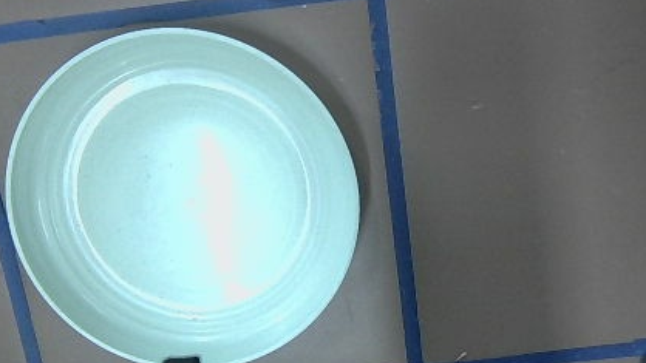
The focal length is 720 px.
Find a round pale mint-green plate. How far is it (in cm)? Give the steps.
Position in the image: (183, 198)
Edges: (6, 184), (359, 211)
Size in pixels = sqrt((359 - 6)^2 + (211 - 184)^2) = 354 px
True size: about 19.9 cm
Depth = focal length * true size / size in pixels = 720 * 19.9 / 354 = 40.5 cm
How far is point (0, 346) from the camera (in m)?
0.455
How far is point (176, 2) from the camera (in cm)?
40.4
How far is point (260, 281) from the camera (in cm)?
43.4
